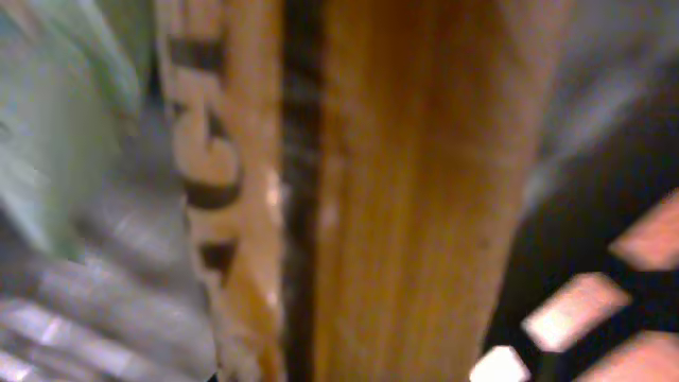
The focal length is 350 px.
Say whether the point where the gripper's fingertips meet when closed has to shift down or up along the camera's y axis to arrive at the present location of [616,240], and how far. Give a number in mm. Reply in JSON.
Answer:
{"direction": "up", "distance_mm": 19}

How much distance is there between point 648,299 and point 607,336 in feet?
0.047

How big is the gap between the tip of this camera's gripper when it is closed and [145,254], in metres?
0.077

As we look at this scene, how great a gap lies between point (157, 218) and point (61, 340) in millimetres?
76

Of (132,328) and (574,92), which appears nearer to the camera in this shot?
(574,92)

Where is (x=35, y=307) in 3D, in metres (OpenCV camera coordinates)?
(-0.120, 0.045, 0.134)

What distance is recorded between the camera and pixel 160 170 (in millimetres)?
112

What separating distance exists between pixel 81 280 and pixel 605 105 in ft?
0.611

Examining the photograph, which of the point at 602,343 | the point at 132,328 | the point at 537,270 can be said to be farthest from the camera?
the point at 132,328

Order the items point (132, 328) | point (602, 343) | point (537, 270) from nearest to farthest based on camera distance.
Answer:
point (602, 343)
point (537, 270)
point (132, 328)

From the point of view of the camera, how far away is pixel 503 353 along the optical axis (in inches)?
4.50

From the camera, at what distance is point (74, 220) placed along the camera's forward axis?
0.383 ft

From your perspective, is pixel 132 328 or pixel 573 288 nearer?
pixel 573 288

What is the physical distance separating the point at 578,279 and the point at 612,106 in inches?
2.07

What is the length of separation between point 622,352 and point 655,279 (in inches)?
0.85

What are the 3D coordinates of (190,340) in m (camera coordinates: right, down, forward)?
(-0.061, 0.060, 0.139)

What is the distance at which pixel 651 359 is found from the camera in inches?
3.30

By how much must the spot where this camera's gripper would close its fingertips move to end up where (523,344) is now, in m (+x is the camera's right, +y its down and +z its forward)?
(0.060, 0.015, 0.015)

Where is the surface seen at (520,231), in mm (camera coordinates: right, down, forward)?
(59, 13, 112)

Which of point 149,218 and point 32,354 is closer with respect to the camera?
point 149,218

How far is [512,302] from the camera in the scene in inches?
4.65

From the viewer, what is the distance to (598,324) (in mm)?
96

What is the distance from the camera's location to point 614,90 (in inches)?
3.80

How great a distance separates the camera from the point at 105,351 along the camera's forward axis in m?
0.142

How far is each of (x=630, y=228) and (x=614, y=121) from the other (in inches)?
1.27

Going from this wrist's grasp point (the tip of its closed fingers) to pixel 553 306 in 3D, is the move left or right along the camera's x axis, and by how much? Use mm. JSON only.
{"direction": "right", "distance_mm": 68}

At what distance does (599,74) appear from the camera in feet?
0.312
